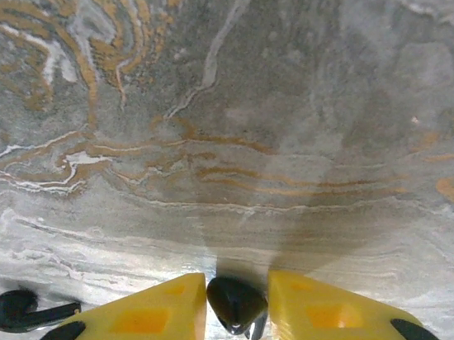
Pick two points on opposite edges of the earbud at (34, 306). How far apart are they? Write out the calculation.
Real size ~ 1.3 cm
Edges: (34, 293), (34, 328)
Apparent size = 328 - 293 = 35 px
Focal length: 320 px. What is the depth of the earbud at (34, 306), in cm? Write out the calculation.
Distance from the camera = focal length * real size / apparent size = 320 * 1.3 / 35 = 11.9 cm
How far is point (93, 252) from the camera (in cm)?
9.9
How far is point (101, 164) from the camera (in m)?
0.076
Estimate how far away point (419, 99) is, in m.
0.054
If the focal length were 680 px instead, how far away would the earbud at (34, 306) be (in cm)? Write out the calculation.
Distance from the camera = focal length * real size / apparent size = 680 * 1.3 / 35 = 25.3 cm
